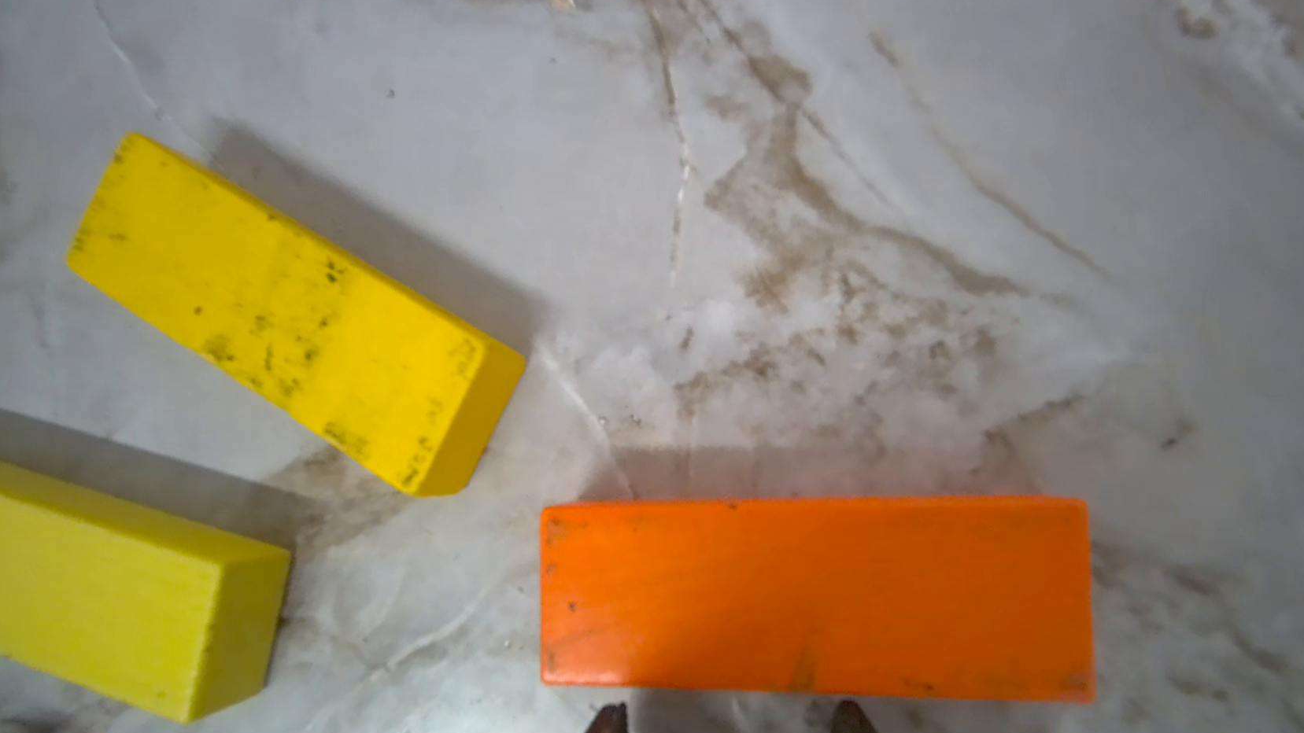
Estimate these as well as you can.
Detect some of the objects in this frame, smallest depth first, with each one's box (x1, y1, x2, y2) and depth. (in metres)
orange rectangular block: [541, 498, 1095, 702], 0.082 m
yellow rectangular block: [68, 134, 525, 495], 0.097 m

